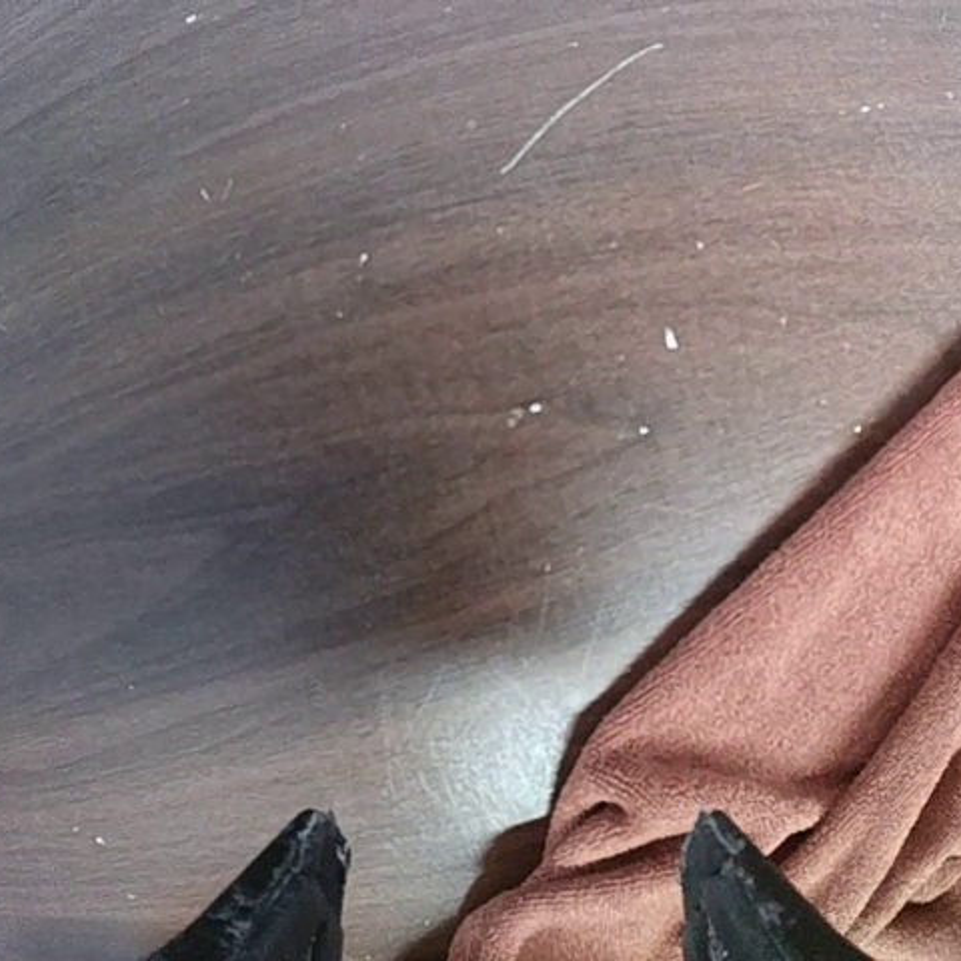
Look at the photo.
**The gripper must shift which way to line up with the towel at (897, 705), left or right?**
Right.

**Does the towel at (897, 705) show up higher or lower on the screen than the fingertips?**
Higher.

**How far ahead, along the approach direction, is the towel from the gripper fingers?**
5.5cm.

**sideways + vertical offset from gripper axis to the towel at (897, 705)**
Right: 10.4cm, down: 2.6cm.

